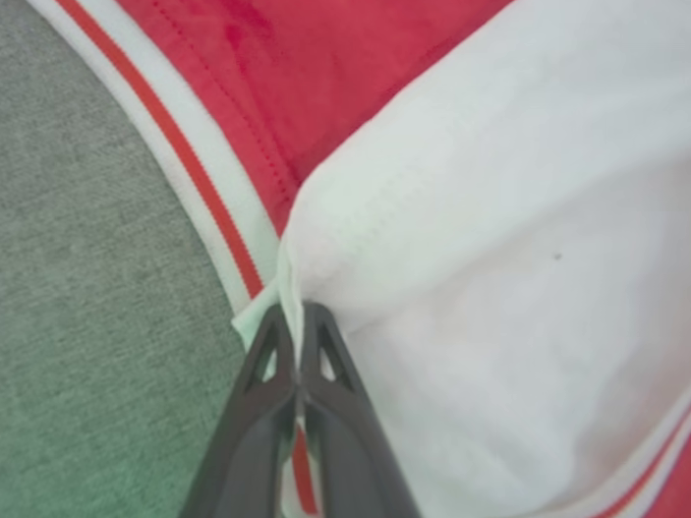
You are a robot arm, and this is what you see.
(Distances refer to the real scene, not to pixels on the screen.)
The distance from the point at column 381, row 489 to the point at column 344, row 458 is 0.8cm.
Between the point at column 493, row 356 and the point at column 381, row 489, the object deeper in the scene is the point at column 493, row 356.
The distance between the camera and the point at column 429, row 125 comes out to 10.2cm.
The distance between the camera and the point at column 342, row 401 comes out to 7.6cm.
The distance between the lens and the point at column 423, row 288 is 10.1cm.
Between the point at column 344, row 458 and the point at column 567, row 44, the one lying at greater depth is the point at column 567, row 44.
